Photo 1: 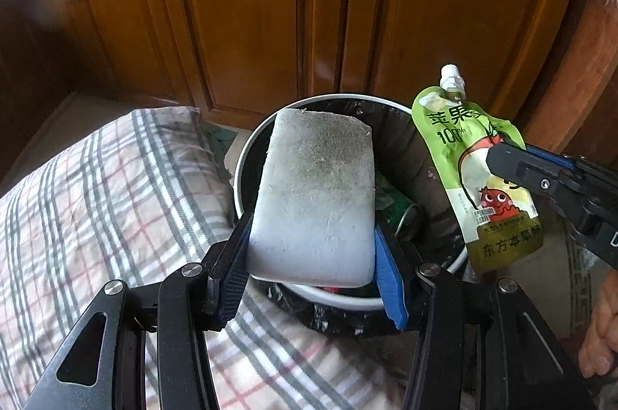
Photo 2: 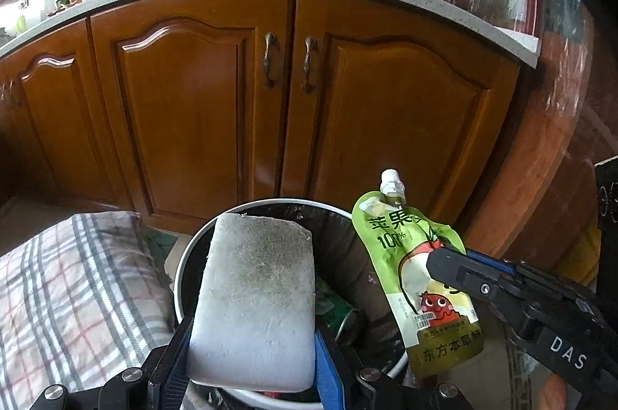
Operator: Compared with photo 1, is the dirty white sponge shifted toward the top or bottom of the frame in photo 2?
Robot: Bottom.
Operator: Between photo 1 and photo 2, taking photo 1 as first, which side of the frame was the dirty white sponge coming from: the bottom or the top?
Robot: The top.
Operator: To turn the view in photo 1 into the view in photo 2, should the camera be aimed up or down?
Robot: Up.
